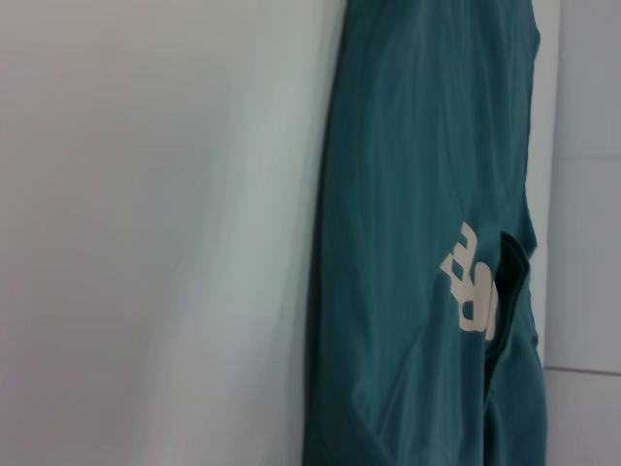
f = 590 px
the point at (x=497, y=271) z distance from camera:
453 mm
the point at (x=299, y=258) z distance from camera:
190 mm
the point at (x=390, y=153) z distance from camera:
237 mm
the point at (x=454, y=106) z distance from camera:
346 mm
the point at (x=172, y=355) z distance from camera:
136 mm
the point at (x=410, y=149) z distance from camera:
267 mm
